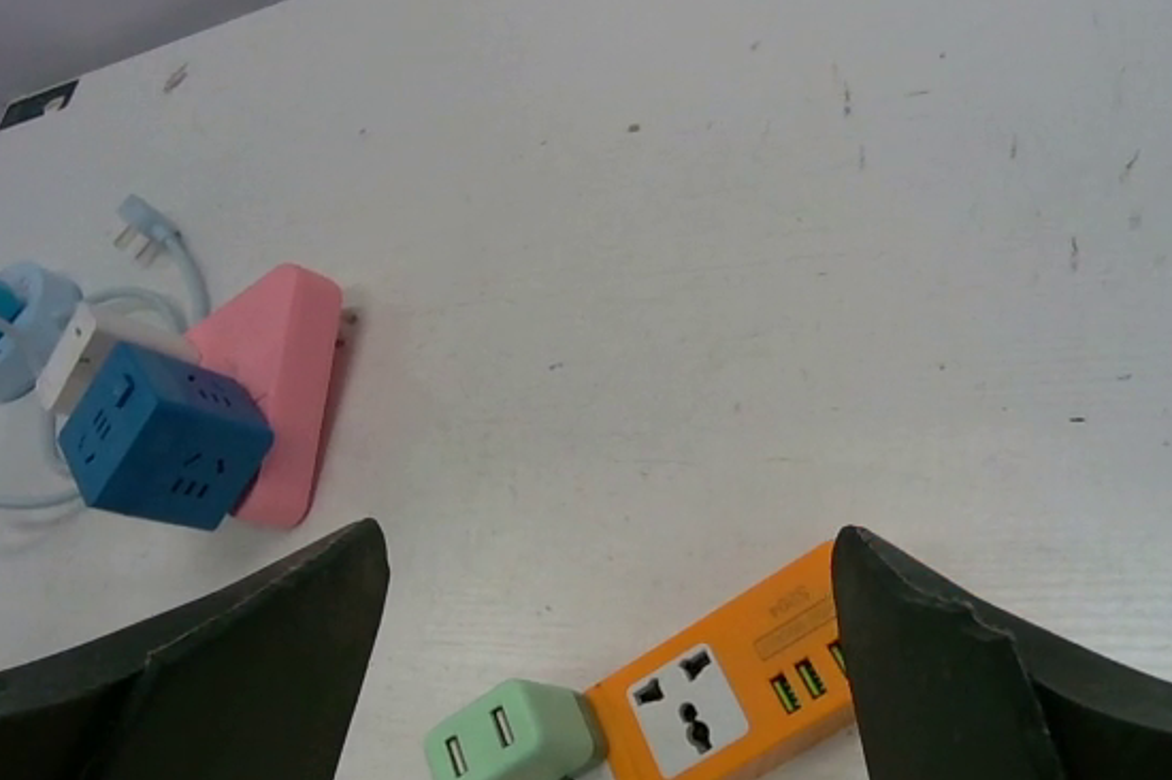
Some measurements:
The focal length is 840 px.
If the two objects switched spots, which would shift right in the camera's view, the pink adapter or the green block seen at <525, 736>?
The pink adapter.
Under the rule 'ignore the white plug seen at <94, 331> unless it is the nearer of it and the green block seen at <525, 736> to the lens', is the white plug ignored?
Yes.
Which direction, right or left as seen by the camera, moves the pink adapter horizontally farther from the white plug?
Right.
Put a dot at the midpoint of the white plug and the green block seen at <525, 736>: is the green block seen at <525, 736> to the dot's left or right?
Right.
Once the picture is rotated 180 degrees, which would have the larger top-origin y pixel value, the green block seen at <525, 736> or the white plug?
The white plug.
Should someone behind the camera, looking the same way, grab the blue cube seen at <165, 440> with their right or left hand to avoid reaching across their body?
Left.
